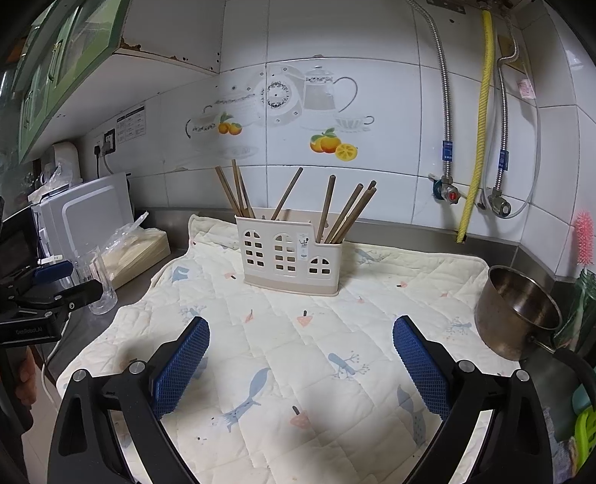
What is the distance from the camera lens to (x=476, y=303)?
1.224ft

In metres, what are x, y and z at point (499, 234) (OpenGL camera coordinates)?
(0.486, 0.027, -0.408)

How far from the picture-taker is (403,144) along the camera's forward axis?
41.4 centimetres

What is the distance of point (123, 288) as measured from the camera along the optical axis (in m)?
0.441

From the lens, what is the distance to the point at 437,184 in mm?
411

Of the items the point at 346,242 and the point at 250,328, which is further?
the point at 346,242

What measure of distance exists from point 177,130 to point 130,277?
0.402 metres

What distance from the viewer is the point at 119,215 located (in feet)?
1.735

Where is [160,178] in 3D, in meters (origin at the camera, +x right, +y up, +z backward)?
(-0.409, 0.195, -0.596)

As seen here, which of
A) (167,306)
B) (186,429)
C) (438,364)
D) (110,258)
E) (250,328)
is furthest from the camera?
(110,258)

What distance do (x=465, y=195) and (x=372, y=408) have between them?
1.484 ft

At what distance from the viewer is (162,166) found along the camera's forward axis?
578 millimetres

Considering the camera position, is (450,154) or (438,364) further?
(450,154)

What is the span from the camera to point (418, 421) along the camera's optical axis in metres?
0.184

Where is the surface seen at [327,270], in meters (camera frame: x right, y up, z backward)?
(0.052, -0.049, -0.409)

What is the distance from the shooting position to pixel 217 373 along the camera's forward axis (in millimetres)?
264

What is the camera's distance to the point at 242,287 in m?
0.453

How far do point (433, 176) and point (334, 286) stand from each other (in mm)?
306

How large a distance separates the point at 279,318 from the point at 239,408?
17.3cm

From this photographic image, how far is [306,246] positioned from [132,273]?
0.437 metres

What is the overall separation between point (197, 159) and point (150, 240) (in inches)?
9.78

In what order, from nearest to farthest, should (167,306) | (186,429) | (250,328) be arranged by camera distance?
1. (186,429)
2. (250,328)
3. (167,306)

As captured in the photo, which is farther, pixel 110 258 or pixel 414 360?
pixel 110 258
